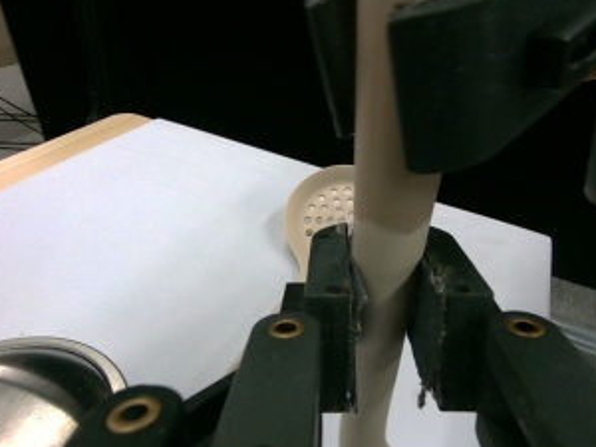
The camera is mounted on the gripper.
1. between the spot at pixel 90,171 and the spot at pixel 344,316 which is further from camera
A: the spot at pixel 344,316
B: the spot at pixel 90,171
B
2. i need the depth for the handle at pixel 390,169
A: 4cm
B: 7cm
B
3. Let me know whether the spot at pixel 185,271 is farther from the camera than 84cm.
A: Yes
B: No
B
4. From the camera, how far is the spot at pixel 185,291?
A: 70cm
B: 35cm
B
5. Looking at this photo, what's the depth of the spot at pixel 155,302?
A: 58cm
B: 34cm
B
6. I want to know how far the spot at pixel 326,151 is from the handle at pixel 390,169.
A: 26cm
B: 56cm
C: 122cm
C
7. Could you estimate how far the spot at pixel 326,151 is from the camera?
A: 85cm
B: 127cm
B
